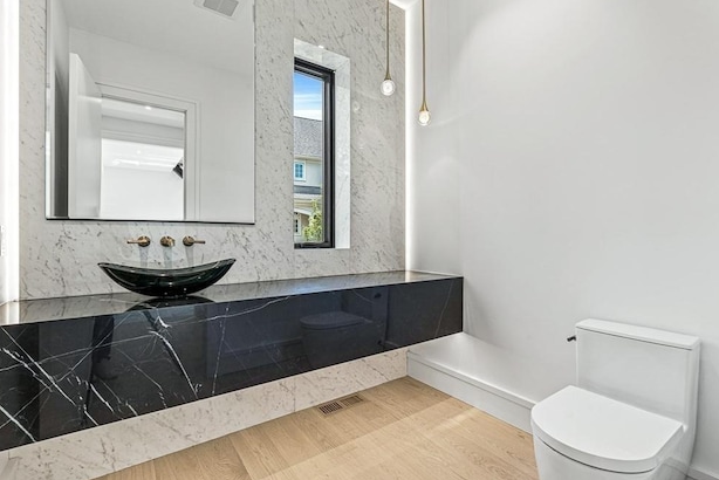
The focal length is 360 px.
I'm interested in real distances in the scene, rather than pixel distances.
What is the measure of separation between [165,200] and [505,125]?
1943mm

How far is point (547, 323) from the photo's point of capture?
1.96 metres

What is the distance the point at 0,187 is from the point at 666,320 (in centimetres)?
279

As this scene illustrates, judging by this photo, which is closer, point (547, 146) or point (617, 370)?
point (617, 370)

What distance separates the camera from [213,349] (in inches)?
57.1

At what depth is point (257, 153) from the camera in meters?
2.15

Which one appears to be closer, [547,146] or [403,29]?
[547,146]

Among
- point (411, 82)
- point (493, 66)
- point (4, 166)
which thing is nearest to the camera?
point (4, 166)

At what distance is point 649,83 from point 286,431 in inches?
97.9

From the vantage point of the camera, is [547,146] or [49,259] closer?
[49,259]

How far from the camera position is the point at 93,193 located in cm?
172

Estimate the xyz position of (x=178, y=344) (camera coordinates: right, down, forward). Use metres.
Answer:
(-0.69, 0.40, 1.37)

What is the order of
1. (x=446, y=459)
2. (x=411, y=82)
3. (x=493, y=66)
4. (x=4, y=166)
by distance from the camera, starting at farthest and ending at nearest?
(x=411, y=82), (x=493, y=66), (x=446, y=459), (x=4, y=166)

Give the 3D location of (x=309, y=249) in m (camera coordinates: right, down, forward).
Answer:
(-0.33, 0.07, 2.37)

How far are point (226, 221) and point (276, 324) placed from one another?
75 cm

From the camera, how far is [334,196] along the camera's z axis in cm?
265

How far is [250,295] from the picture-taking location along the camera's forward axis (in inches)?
64.4

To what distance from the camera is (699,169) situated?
144cm

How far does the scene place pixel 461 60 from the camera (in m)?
2.38

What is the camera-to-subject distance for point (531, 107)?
6.59ft

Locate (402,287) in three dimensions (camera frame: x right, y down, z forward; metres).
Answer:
(0.24, 0.27, 2.07)

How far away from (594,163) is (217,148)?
1955 mm

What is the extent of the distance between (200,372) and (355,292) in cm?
80
